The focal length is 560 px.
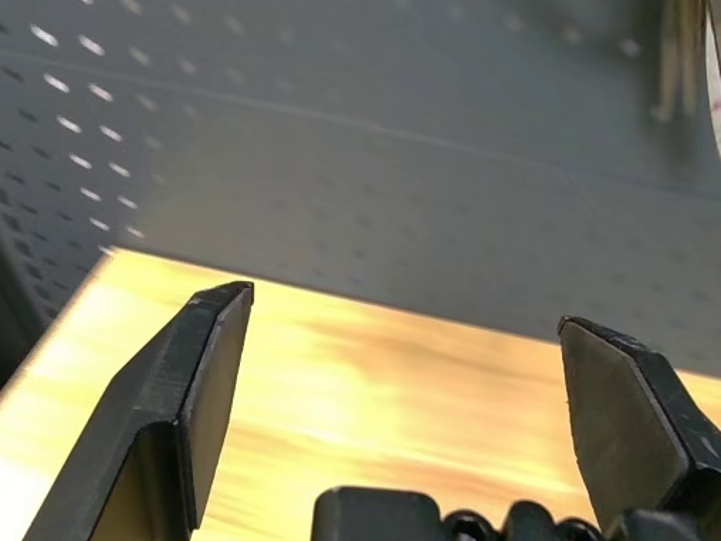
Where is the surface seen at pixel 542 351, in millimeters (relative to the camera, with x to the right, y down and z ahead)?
(109, 48, 330)

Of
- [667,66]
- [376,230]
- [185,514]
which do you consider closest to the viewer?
[185,514]

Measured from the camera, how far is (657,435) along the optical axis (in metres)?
0.085

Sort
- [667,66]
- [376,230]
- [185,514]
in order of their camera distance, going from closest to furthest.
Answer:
[185,514] → [667,66] → [376,230]

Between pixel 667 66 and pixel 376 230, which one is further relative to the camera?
pixel 376 230

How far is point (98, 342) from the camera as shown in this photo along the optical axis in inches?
13.13

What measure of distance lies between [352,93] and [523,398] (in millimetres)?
184

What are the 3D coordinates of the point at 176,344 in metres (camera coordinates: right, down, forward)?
(-0.032, 0.013, 0.098)

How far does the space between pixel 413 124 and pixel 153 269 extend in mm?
203

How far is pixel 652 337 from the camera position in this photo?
1.093 feet

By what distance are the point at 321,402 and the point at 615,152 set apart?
194mm

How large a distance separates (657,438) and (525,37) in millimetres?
192

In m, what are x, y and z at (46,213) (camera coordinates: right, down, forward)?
(-0.196, -0.035, 0.356)

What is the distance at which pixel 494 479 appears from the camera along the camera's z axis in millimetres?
271

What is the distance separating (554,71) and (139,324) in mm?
269

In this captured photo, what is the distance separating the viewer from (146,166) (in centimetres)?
31.5

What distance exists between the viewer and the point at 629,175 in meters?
0.265

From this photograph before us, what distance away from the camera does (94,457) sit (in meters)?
0.076

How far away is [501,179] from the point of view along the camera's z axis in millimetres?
279

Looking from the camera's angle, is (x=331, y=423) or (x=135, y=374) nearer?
(x=135, y=374)

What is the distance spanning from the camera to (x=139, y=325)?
345 millimetres

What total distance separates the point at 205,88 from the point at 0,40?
0.102 meters

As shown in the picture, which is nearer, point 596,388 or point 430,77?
point 596,388
